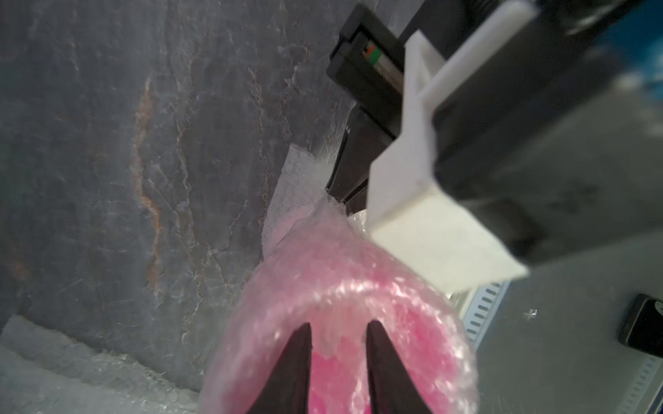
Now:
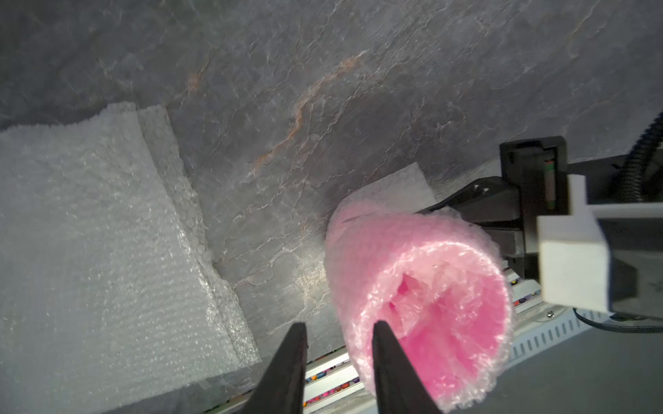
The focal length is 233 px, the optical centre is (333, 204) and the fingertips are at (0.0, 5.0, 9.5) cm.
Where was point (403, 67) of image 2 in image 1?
[201, 57]
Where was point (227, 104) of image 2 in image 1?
[71, 256]
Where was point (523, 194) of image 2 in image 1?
[372, 112]
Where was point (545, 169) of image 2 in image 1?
[371, 62]
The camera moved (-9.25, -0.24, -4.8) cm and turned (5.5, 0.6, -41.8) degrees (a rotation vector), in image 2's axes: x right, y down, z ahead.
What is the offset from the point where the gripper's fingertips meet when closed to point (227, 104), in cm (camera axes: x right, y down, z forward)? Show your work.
In image 1: (71, 256)
Lens distortion: small
With the camera's turn undone = (71, 256) rotated by (-5.5, -0.6, 41.8) degrees = (94, 88)
Shift in x = 94 - 227 = -133 px
Pixels from centre = 94 - 333 = -239 px
Depth = (focal length * move right - pixels from centre * move ahead) / shift = (233 * (-9.25) - (-239) * (-4.8)) / (-133) = (-2155.25 - 1147.2) / (-133) = -3302.45 / (-133) = 24.8 cm
Right of the camera ~ -11.4 cm
Down from the camera ~ -10.1 cm
Offset = (right, down, depth) - fingertips = (-11.4, -10.1, 24.8) - (0.0, 5.0, 9.5) = (-11.4, -15.1, 15.3) cm
Is that point where the fingertips would close? no
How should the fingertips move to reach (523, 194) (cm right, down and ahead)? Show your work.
In image 1: (372, 112)
Lens distortion: small
With the camera's turn undone = (372, 112) rotated by (-5.5, -0.6, 41.8) degrees = (411, 182)
Shift in x = 411 - 523 = -112 px
Pixels from centre = 411 - 333 = 78 px
Depth = (focal length * move right - pixels from centre * move ahead) / shift = (233 * (-9.25) - 78 * (-4.8)) / (-112) = (-2155.25 - (-374.4)) / (-112) = -1780.85 / (-112) = 15.9 cm
Right of the camera = (x - centre x) * depth / focal length = (523 - 333) * 15.9 / 233 = 13.0 cm
Down from the camera = (y - centre y) * depth / focal length = (194 - 204) * 15.9 / 233 = -0.7 cm
Offset = (right, down, depth) - fingertips = (13.0, -0.7, 15.9) - (0.0, 5.0, 9.5) = (13.0, -5.7, 6.4) cm
Is that point where the fingertips would close? no
